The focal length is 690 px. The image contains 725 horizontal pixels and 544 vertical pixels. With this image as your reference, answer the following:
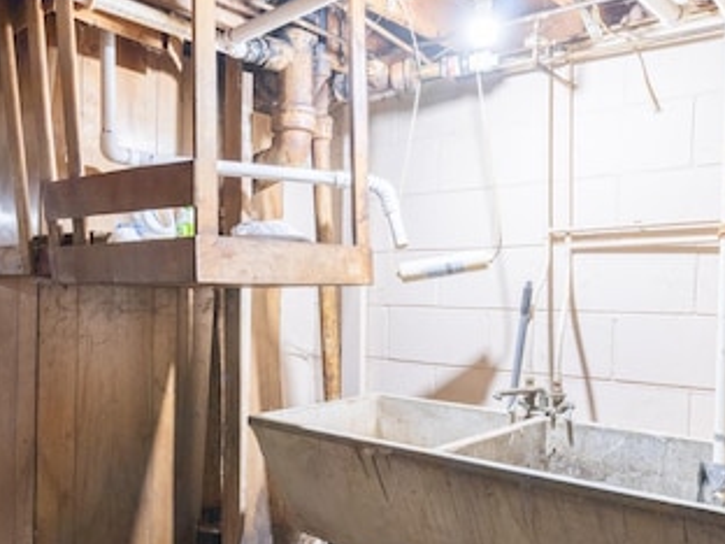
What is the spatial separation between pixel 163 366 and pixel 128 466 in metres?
0.40

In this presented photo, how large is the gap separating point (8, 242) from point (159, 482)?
108cm

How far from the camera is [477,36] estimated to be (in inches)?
97.9

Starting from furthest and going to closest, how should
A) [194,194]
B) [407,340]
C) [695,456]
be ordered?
[407,340], [695,456], [194,194]

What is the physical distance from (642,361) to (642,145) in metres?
0.73

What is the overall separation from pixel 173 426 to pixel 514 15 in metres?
2.00

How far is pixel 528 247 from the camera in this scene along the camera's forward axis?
272 cm

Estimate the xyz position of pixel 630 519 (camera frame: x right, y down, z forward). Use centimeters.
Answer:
(55, 52, 151)

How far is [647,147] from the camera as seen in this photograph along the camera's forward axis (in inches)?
97.9

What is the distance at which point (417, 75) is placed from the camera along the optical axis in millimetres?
2866

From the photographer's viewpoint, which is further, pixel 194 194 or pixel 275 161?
pixel 275 161

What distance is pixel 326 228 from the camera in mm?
2687

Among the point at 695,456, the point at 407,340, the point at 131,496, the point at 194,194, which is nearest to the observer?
the point at 194,194

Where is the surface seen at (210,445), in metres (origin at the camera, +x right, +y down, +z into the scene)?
(-0.63, 0.71, 2.72)

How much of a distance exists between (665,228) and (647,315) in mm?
290

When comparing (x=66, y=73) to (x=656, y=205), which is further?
(x=656, y=205)

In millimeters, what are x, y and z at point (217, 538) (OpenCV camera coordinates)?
(-570, 1035, 2557)

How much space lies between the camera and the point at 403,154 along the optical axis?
3.08 m

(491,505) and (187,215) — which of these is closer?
(491,505)

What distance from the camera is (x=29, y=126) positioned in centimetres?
228

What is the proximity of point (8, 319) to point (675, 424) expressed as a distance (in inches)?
91.6

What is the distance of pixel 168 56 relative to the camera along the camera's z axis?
104 inches

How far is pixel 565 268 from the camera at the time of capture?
262cm
